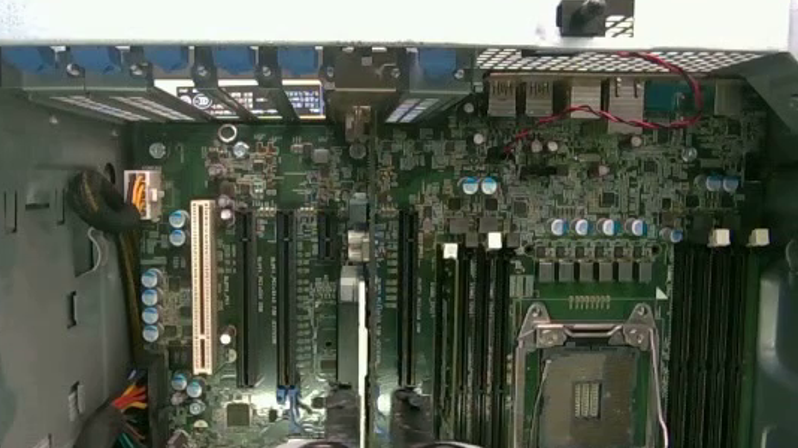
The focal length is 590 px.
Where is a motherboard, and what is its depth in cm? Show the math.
Pixel: (462, 263)
Opposite edges: (164, 358), (746, 289)
Span in pixels = sqrt((746 - 164)^2 + (358 - 289)^2) = 586 px
True span ≈ 30.4 cm
Distance = focal length * true span / span in pixels = 590 * 30.4 / 586 = 30.6 cm
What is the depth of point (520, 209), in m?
0.30
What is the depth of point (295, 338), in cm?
30.2
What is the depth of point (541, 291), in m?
0.30
